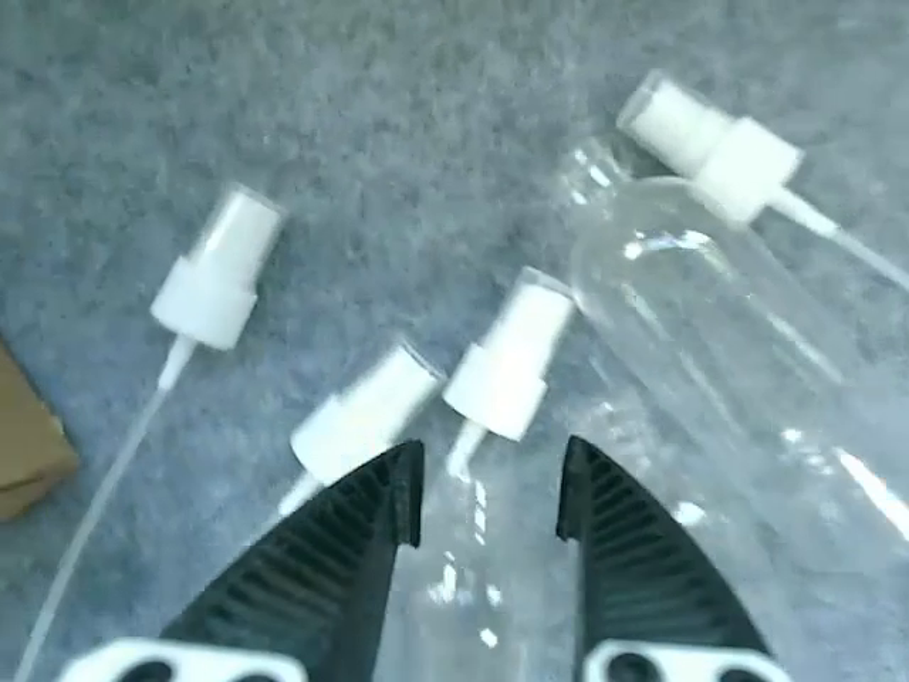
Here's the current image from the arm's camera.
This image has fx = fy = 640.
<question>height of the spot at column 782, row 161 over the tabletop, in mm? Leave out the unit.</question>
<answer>18</answer>
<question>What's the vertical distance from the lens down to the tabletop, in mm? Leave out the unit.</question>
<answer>176</answer>
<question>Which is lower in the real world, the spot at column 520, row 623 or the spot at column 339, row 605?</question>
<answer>spot at column 520, row 623</answer>
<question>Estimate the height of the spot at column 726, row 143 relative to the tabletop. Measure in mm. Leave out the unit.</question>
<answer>18</answer>
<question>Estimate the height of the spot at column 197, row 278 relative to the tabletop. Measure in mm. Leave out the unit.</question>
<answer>19</answer>
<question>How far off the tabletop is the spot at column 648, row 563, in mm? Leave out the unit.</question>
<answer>82</answer>
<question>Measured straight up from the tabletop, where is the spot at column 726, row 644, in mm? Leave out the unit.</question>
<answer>97</answer>
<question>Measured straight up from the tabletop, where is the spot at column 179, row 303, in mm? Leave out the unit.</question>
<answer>21</answer>
